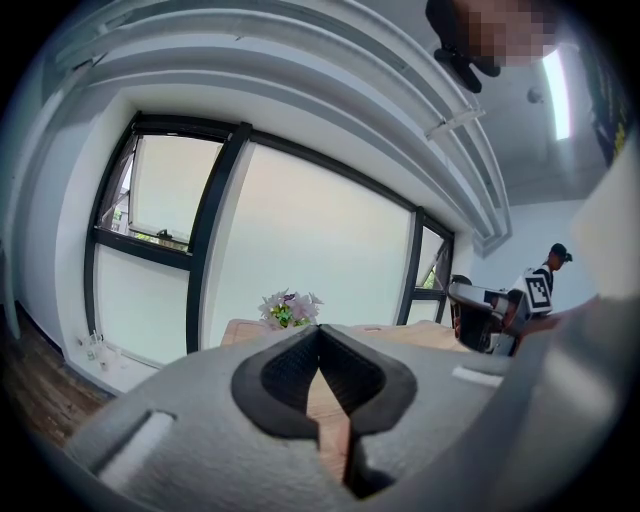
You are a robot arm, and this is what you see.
Can you tell how far the point at [325, 193] is from the camera?
A) 1031 mm B) 462 mm C) 1541 mm D) 690 mm
A)

I need to know which is nearer the camera, the point at [362, 174] or the point at [204, 159].
A) the point at [204, 159] B) the point at [362, 174]
A)

Guess how far the point at [374, 303] is from the lens.
A) 575 mm B) 2641 mm C) 1232 mm
C)

Camera distance of the point at [369, 197]?
A) 1179 mm B) 596 mm C) 301 mm D) 2334 mm
A)

How far does the point at [278, 268] lie from the point of view of this shot?
A) 476 mm B) 928 mm C) 244 mm D) 125 mm
B)

How far away from the viewer does the point at [202, 335] sit?
A) 1464 mm B) 724 mm C) 177 mm D) 358 mm
B)

Determine the distance from the point at [202, 335] to the point at [369, 197].
A) 2884 mm B) 1559 mm
B)

